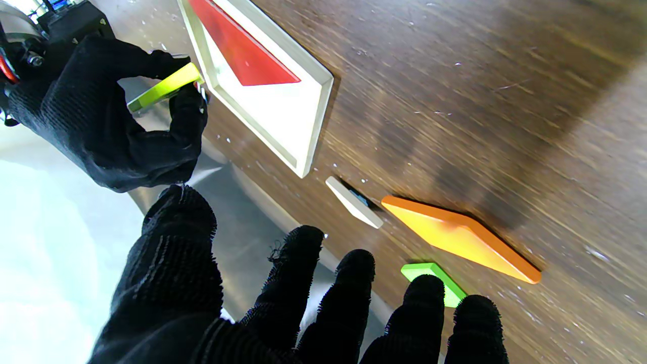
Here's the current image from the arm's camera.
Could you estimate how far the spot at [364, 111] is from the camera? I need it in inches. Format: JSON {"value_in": 6.7}
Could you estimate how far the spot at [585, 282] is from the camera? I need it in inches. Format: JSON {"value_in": 5.4}
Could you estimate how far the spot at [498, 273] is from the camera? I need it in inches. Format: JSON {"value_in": 7.3}
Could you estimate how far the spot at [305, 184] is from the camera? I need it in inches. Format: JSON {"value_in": 13.7}
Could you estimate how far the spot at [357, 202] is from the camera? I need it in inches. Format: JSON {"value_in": 9.9}
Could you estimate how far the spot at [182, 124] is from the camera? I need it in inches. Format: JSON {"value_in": 7.4}
